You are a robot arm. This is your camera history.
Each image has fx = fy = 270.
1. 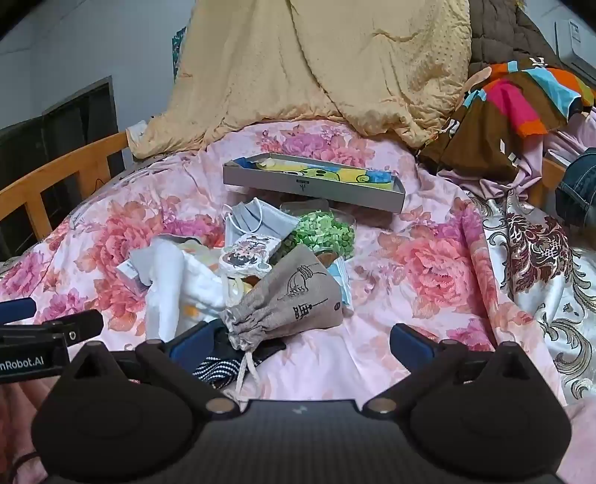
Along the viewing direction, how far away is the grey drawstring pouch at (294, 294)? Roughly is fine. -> ~276 millimetres
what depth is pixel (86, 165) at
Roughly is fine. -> ~549 millimetres
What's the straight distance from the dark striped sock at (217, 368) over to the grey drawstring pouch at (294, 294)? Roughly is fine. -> ~106 millimetres
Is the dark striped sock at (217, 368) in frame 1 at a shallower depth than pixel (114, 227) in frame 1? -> yep
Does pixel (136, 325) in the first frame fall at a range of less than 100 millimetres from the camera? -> nope
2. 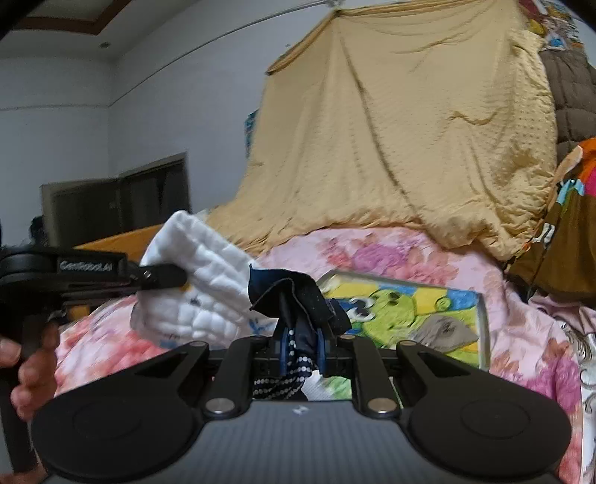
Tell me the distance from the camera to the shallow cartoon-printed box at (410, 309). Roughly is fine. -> ~520 millimetres
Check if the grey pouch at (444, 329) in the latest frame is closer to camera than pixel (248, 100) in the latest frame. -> yep
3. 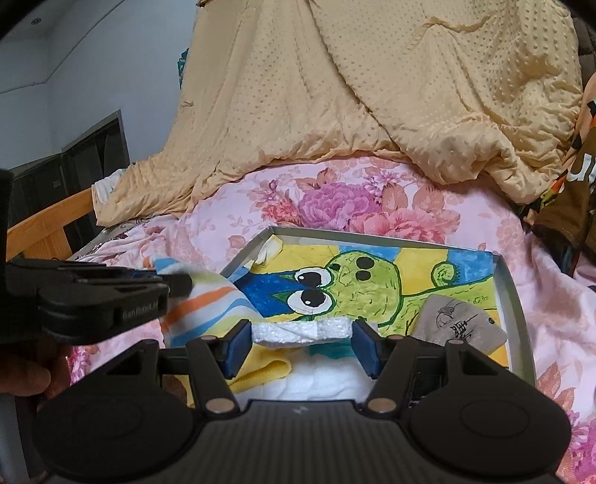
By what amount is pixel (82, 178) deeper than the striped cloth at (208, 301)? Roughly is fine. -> ~1311 millimetres
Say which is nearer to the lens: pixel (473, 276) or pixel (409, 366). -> pixel (409, 366)
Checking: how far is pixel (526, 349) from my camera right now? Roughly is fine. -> ~182 millimetres
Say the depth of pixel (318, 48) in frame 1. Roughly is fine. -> ~789 millimetres
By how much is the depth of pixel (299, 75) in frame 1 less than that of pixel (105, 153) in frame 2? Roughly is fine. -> 1096 millimetres
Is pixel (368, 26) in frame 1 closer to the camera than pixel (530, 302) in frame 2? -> nope
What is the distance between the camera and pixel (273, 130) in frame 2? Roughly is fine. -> ~1115 millimetres
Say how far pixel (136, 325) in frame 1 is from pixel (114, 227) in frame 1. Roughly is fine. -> ~213 millimetres
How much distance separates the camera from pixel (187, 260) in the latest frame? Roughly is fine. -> ~418 millimetres
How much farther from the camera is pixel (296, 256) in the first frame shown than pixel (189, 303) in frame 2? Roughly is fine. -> 108 millimetres
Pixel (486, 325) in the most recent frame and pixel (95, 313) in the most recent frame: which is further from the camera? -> pixel (486, 325) in the most recent frame
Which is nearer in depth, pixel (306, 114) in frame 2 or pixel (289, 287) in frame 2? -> pixel (289, 287) in frame 2
